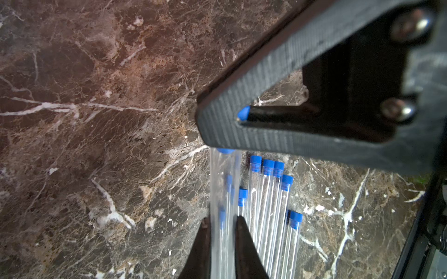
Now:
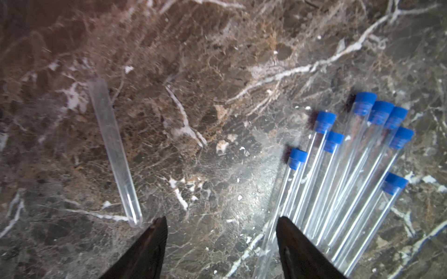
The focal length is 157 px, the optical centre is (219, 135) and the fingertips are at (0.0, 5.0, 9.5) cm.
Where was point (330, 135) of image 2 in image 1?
[239, 192]
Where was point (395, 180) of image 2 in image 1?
[295, 216]
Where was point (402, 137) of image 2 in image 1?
[286, 182]
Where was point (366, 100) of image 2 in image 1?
[255, 161]
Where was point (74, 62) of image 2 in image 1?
out of view
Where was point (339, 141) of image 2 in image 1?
[245, 195]
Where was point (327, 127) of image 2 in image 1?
[232, 186]
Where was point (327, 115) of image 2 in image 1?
[229, 178]
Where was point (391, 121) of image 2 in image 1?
[276, 172]
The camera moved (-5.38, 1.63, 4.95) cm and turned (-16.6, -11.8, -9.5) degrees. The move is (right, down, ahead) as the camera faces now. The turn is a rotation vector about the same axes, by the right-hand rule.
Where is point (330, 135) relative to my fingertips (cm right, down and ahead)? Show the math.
In image 1: (239, 192)
Lens distortion: small
Corrected for the turn = (239, 192) rotated by (16.6, 11.8, 9.5) degrees = (265, 151)
Shift in x = 265 - 330 = -65 px
Pixels from centre = 265 - 219 = 46 px
Depth = (focal length * move right - pixels from centre * move ahead) / shift = (157 * (-5.38) - 46 * 4.95) / (-65) = (-844.66 - 227.7) / (-65) = -1072.36 / (-65) = 16.5 cm
Right of the camera = (x - centre x) * depth / focal length = (330 - 219) * 16.5 / 157 = 11.7 cm
Down from the camera = (y - centre y) * depth / focal length = (135 - 135) * 16.5 / 157 = 0.0 cm
Offset = (right, down, depth) - fingertips = (11.7, 0.0, 16.5) - (0.0, 5.0, 9.5) = (11.7, -5.0, 7.0) cm
Would closing now pinch that exact spot? no
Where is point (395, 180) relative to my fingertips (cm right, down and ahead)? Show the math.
In image 1: (295, 216)
Lens distortion: small
Corrected for the turn = (295, 216) rotated by (16.6, 11.8, 9.5) degrees = (316, 184)
Shift in x = 316 - 395 = -79 px
Pixels from centre = 316 - 219 = 97 px
Depth = (focal length * move right - pixels from centre * move ahead) / shift = (157 * (-5.38) - 97 * 4.95) / (-79) = (-844.66 - 480.15) / (-79) = -1324.81 / (-79) = 16.8 cm
Right of the camera: about 18.9 cm
Down from the camera: about 4.5 cm
Offset = (right, down, depth) - fingertips = (18.9, 4.5, 16.8) - (0.0, 5.0, 9.5) = (18.9, -0.5, 7.3) cm
Would closing now pinch that exact spot? no
